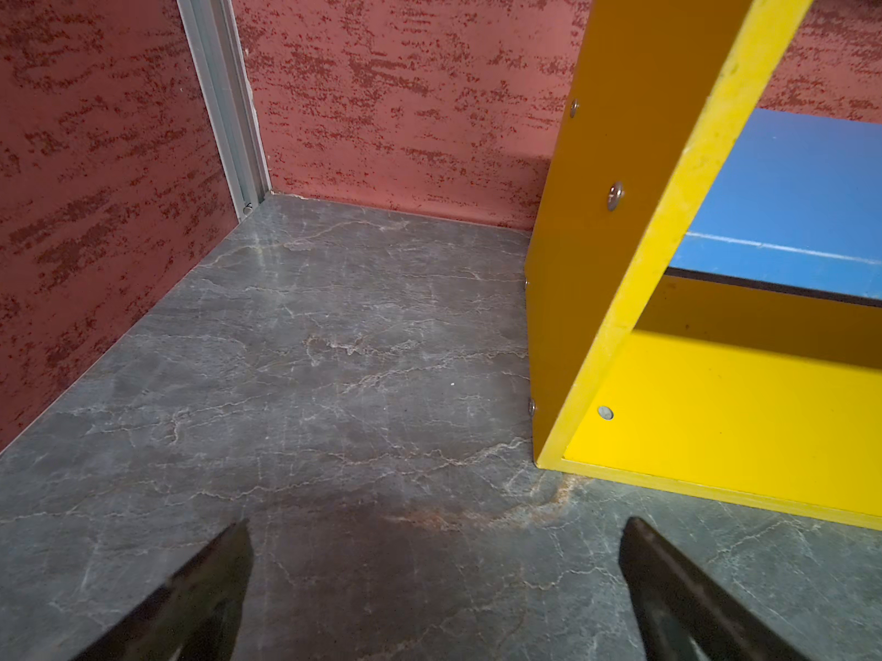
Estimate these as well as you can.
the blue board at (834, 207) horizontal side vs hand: Right
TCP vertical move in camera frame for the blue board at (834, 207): Up
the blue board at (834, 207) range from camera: 14.5 centimeters
